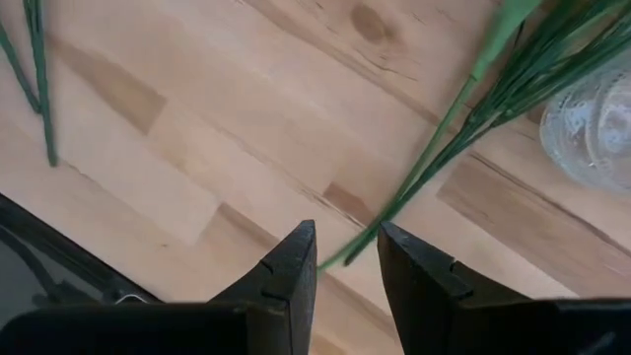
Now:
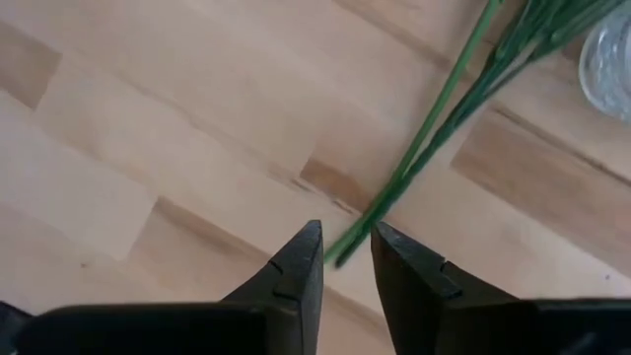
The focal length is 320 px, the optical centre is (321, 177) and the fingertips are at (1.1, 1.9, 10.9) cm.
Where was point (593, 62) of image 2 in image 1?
[546, 125]
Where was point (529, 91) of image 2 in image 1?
[499, 143]
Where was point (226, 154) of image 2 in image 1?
[270, 174]
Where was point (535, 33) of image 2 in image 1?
[499, 106]
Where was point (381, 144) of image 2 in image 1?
[383, 176]
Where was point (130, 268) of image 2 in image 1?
[198, 251]
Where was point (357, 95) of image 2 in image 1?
[367, 139]
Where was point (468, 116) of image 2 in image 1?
[449, 160]
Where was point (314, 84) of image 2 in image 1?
[336, 129]
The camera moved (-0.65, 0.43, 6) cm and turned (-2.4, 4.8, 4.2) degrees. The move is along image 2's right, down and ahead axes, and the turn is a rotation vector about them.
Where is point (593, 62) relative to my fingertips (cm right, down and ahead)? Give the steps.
Match in image 1: (546, 125)
Lens distortion: small
Corrected for the turn = (546, 125) rotated by (2.4, -4.8, -4.2) degrees = (505, 100)
Disparity in x = 505 − 593 = -88 px
Pixels from centre = 505 − 321 = 184 px
Depth = (focal length × move right − pixels from centre × move ahead) ÷ disparity = (320 × (-0.65) − 184 × 6) ÷ (-88) = (-208 − 1104) ÷ (-88) = -1312 ÷ (-88) = 14.9 cm
Right of the camera = (x − centre x) × depth ÷ focal length = (593 − 321) × 14.9 ÷ 320 = 12.7 cm
Down from the camera = (y − centre y) × depth ÷ focal length = (62 − 177) × 14.9 ÷ 320 = -5.4 cm
From the fingertips = (right, down, depth) − fingertips = (12.7, -5.4, 14.9) − (1.1, 1.9, 10.9) = (11.6, -7.3, 4.0) cm
Between the fingers? no
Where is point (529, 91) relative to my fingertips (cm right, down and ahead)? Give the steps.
Match in image 1: (499, 143)
Lens distortion: small
Corrected for the turn = (499, 143) rotated by (2.4, -4.8, -4.2) degrees = (463, 119)
Disparity in x = 463 − 529 = -66 px
Pixels from centre = 463 − 321 = 142 px
Depth = (focal length × move right − pixels from centre × move ahead) ÷ disparity = (320 × (-0.65) − 142 × 6) ÷ (-66) = (-208 − 852) ÷ (-66) = -1060 ÷ (-66) = 16.1 cm
Right of the camera ≈ 10.6 cm
Down from the camera ≈ -4.4 cm
From the fingertips = (right, down, depth) − fingertips = (10.6, -4.4, 16.1) − (1.1, 1.9, 10.9) = (9.5, -6.3, 5.2) cm
Between the fingers? no
